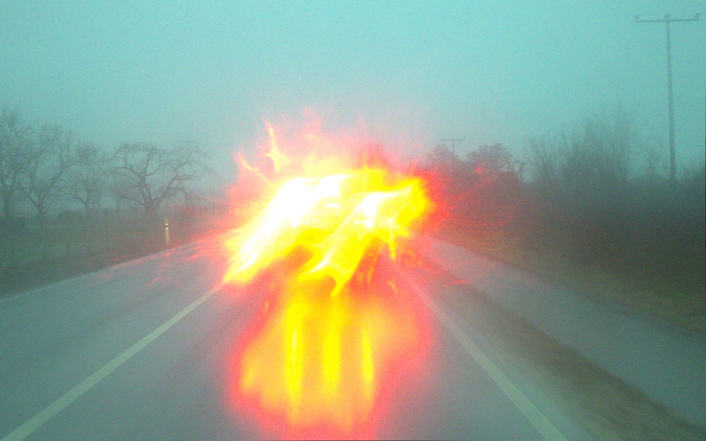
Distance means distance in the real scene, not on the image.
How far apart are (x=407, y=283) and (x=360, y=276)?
85 centimetres

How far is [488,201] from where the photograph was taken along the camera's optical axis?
179 feet

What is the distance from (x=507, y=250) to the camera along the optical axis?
4191 cm

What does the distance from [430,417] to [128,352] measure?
4.20m

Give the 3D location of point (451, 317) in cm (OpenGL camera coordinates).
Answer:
(134, -134, -1671)

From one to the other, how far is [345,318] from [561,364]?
376 inches

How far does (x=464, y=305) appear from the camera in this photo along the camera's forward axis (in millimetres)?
19538

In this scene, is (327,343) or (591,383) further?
(327,343)

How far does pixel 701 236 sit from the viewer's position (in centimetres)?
2191

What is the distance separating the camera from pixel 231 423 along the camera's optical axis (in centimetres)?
872

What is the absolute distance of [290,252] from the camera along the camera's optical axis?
21.8 m

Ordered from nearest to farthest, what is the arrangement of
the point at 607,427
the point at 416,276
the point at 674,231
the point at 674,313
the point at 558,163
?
the point at 607,427, the point at 674,313, the point at 674,231, the point at 416,276, the point at 558,163

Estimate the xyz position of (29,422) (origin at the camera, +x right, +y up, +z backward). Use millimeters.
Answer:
(-2065, -1318, -8113)

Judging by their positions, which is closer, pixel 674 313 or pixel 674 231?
pixel 674 313

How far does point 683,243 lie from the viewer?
75.4 feet

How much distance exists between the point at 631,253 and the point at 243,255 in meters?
10.2

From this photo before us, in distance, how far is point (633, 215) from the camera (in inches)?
1098

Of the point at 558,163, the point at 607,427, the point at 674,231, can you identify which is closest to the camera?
the point at 607,427

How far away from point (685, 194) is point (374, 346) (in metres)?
8.11

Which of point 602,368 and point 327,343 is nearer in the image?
point 602,368

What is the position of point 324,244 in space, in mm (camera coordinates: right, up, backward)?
(-448, -492, -21728)

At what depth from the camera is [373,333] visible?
862 inches

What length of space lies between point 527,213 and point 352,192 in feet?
96.4
